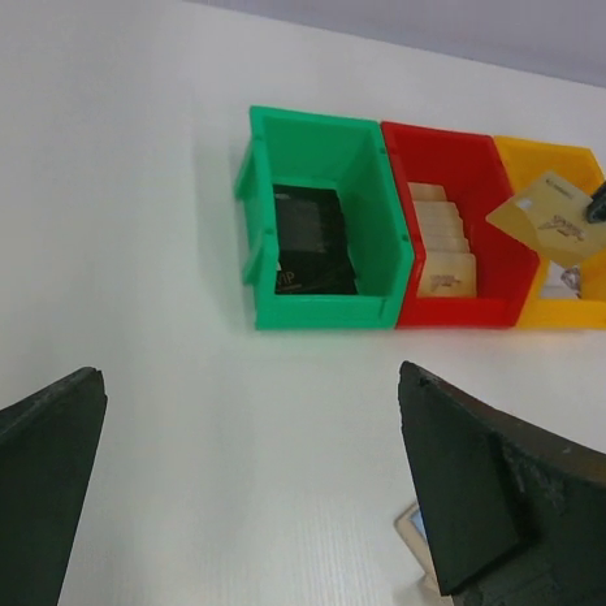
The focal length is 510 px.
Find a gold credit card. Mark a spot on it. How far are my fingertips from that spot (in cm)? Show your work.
Where the fingertips would meet: pixel (249, 378), depth ≈ 14.9 cm
Gold credit card: pixel (558, 219), depth ≈ 34.9 cm
Ahead = object depth − fingertip depth = 34.9 − 14.9 = 20.0 cm
Right of the fingertips ≈ 21.6 cm
Down from the fingertips ≈ -8.4 cm
Distance = √(ahead² + right² + down²) = √(20.0² + 21.6² + (-8.4)²) = 30.6 cm
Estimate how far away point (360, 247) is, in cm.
45.6
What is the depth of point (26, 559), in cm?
9.8
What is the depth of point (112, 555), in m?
0.33
